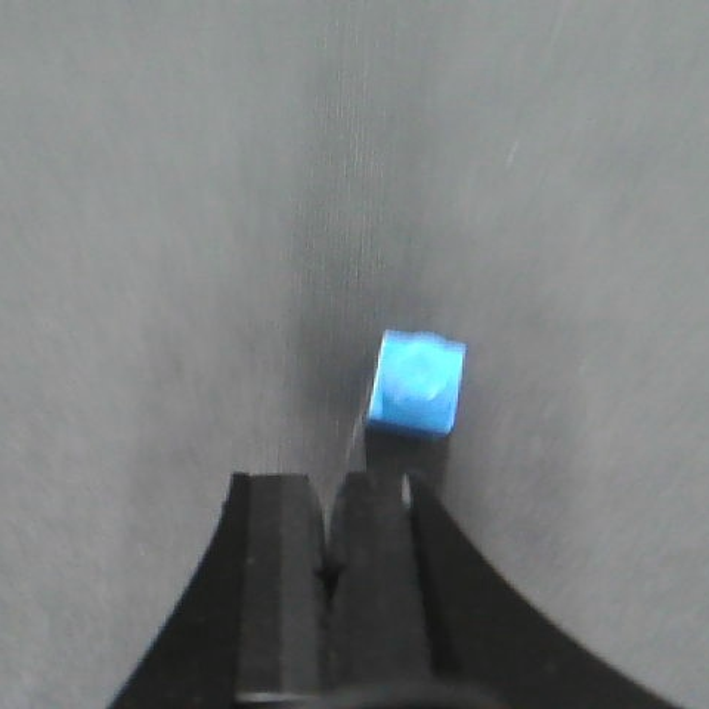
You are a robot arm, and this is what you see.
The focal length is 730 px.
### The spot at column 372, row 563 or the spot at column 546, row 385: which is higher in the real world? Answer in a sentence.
Of the spot at column 372, row 563 and the spot at column 546, row 385, the spot at column 372, row 563 is higher.

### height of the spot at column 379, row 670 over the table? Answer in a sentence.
Measured up from the table, the spot at column 379, row 670 is at 8.6 inches.

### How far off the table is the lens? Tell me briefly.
The camera is 12.1 inches above the table.

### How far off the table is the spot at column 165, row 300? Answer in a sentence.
Relative to the table, the height of the spot at column 165, row 300 is 0.0 inches.

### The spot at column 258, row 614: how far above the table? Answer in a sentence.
Measured up from the table, the spot at column 258, row 614 is at 8.5 inches.

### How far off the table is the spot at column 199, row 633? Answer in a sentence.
Relative to the table, the height of the spot at column 199, row 633 is 8.7 inches.

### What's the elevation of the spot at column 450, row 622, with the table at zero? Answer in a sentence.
The spot at column 450, row 622 is 8.7 inches above the table.

